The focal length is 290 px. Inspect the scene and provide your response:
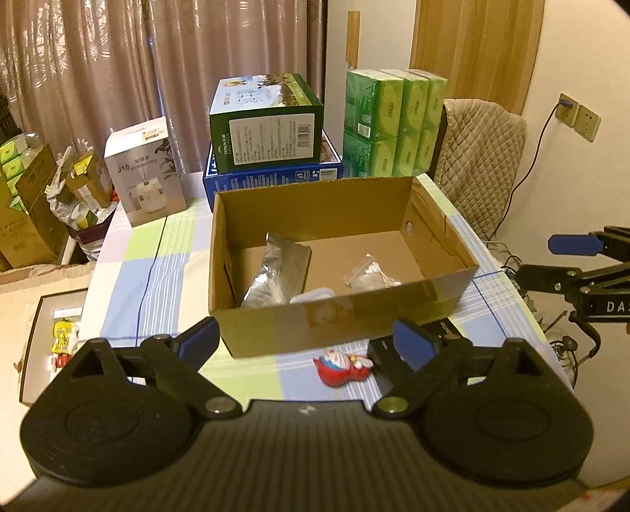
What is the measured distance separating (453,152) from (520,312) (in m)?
0.509

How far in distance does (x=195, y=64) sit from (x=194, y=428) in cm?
152.6

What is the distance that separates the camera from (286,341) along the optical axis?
35.8 centimetres

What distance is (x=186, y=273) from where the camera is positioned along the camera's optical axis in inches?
18.87

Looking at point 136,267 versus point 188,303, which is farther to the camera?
point 136,267

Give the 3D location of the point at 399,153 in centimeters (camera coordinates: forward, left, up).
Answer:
(61.6, -20.7, 21.6)

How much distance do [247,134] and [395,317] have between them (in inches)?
15.12

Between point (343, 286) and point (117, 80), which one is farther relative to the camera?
point (117, 80)

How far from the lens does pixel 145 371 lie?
7.8 cm

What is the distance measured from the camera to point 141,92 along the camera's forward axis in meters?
1.134

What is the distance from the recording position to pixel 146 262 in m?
0.494

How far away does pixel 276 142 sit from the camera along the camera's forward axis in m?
0.506

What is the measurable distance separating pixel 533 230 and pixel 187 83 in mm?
1644

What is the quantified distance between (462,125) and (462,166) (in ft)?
0.423

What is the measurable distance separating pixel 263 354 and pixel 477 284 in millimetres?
390

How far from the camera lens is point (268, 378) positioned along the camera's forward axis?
1.189 feet

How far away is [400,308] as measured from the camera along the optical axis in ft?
1.154

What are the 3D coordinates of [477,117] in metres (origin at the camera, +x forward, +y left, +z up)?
(0.690, -0.494, 0.384)

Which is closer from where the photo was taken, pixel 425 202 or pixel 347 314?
pixel 347 314

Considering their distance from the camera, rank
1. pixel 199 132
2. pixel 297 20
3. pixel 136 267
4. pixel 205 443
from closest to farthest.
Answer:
pixel 205 443 → pixel 136 267 → pixel 297 20 → pixel 199 132

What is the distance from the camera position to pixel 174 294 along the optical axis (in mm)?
449

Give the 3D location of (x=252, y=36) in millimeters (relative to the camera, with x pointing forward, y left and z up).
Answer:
(1106, 263, 1007)

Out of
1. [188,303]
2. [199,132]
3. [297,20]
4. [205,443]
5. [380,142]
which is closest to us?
[205,443]
